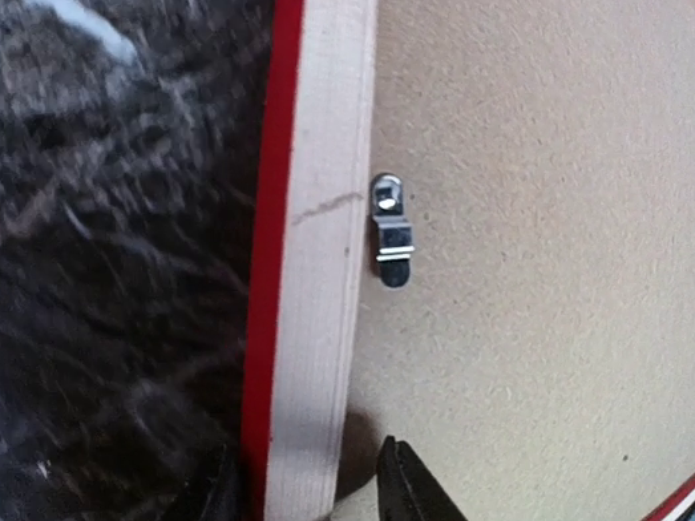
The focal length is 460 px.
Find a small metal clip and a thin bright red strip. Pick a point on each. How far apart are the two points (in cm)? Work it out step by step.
Small metal clip: pixel (396, 246), depth ≈ 10.4 cm
Thin bright red strip: pixel (275, 160), depth ≈ 8.9 cm
Offset across the image ≈ 3.2 cm
Depth offset = 10.4 - 8.9 = 1.5 cm
Distance = √(offset across the image² + depth offset²) = √(3.2² + 1.5²) = 3.5 cm
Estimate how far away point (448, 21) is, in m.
0.113
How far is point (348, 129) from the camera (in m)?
0.090
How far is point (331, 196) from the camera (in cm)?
8.8
